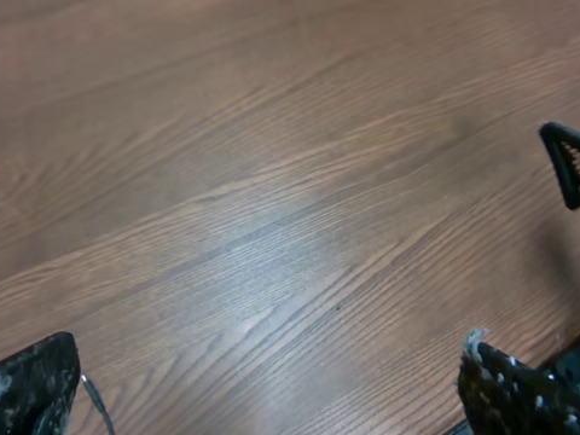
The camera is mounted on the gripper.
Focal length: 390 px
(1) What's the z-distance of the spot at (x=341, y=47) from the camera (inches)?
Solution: 24.0
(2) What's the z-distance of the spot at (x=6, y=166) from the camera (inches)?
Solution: 18.4
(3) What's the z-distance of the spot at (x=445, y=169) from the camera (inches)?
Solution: 21.7
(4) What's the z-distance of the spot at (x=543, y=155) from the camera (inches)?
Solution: 23.0
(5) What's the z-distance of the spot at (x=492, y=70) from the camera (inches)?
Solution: 25.0
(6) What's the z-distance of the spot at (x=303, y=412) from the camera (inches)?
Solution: 16.3
